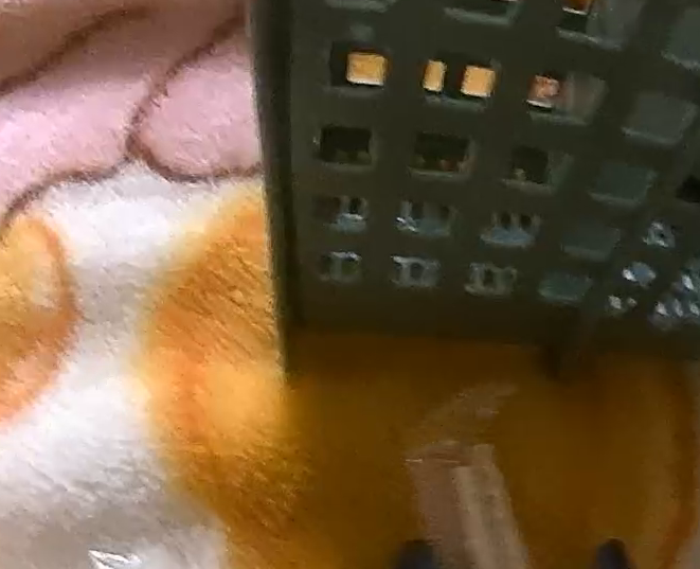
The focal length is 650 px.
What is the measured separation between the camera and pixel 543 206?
3.96 inches

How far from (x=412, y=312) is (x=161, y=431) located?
0.182ft

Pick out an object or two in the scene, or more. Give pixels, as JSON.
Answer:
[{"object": "dark slotted utensil caddy", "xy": [563, 83]}]

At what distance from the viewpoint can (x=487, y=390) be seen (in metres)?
0.133

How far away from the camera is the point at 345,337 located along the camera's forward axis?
137mm

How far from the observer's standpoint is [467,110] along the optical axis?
0.086 meters

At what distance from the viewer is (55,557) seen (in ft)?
0.362

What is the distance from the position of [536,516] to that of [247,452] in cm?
5.8

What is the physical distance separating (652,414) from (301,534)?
0.264 ft

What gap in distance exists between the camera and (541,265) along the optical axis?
114 millimetres

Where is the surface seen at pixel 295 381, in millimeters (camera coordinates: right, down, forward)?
(-11, 19, 132)

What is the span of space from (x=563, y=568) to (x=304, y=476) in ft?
0.176

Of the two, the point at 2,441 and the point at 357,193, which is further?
the point at 2,441

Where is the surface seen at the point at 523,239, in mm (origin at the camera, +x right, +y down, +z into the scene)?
(30, -8, 110)

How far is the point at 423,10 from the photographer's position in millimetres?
73

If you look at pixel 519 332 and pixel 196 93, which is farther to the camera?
pixel 196 93

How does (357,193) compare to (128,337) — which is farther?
(128,337)

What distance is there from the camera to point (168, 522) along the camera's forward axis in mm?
115
